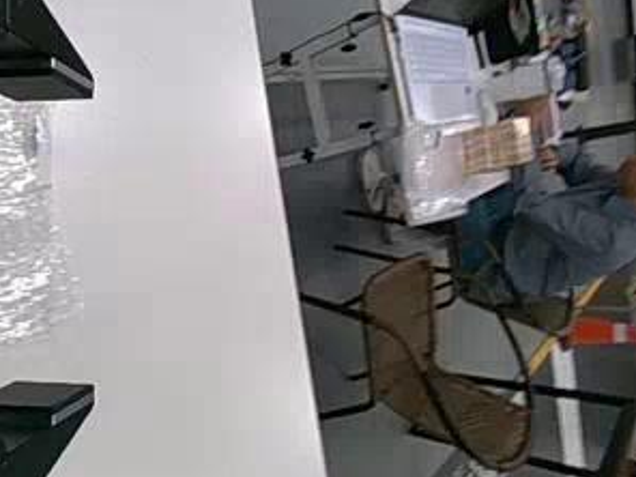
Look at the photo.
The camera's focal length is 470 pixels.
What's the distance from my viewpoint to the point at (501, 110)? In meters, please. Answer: 1.44
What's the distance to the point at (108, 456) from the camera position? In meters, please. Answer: 0.39
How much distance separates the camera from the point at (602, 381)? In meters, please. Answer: 5.62
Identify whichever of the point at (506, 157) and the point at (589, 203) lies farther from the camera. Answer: point at (589, 203)
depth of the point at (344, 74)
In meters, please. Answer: 1.84
